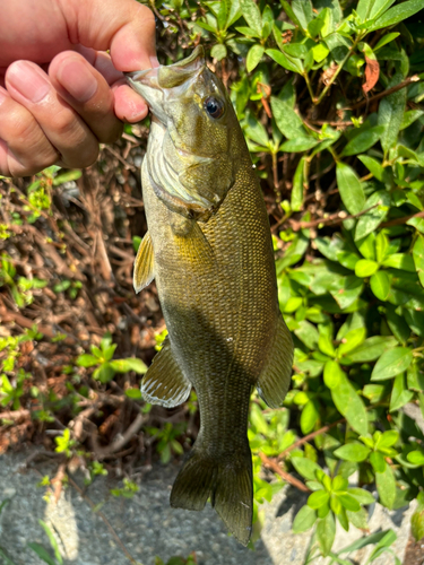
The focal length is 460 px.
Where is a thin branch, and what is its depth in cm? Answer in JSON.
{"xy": [327, 220], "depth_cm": 24.9}
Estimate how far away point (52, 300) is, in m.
0.297
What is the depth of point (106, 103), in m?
0.169
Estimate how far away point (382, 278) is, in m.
0.225
